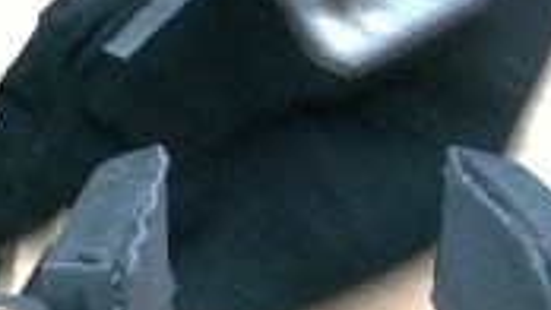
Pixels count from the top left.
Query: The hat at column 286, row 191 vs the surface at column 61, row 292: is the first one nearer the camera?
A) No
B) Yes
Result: A
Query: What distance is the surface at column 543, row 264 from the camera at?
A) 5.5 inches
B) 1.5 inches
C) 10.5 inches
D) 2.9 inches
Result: D
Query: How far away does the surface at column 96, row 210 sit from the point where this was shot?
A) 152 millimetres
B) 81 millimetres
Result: B
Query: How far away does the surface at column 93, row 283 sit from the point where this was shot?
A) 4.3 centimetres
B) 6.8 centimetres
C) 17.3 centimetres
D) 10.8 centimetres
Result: B
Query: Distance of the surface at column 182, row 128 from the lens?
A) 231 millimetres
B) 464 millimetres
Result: A
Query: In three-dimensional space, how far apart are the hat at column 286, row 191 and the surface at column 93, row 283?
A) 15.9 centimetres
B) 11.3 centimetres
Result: A
